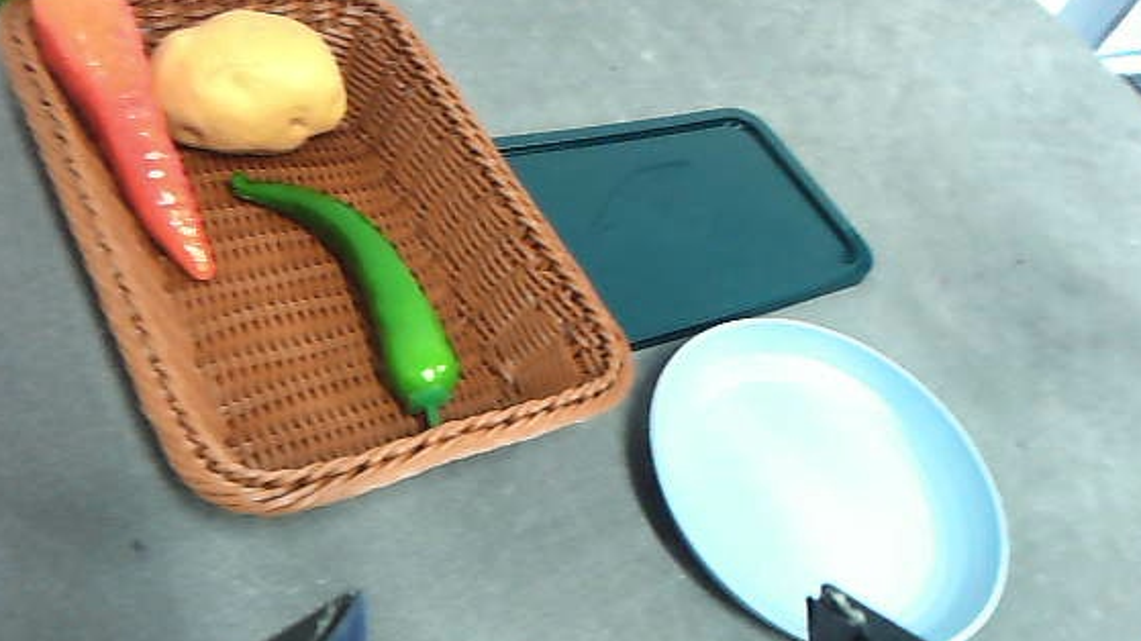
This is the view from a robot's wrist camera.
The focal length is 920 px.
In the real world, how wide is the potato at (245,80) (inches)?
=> My estimate is 3.3 in.
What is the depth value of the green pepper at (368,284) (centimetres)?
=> Roughly 41.8 cm from the viewpoint.
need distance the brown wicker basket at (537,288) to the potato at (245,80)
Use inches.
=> They're about 6.5 in apart.
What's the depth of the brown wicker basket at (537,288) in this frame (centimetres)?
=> The camera is 43.6 cm from the brown wicker basket at (537,288).
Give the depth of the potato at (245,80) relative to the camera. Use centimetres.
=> Approximately 42.9 cm.
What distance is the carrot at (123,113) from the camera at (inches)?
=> Depth: 15.7 in.
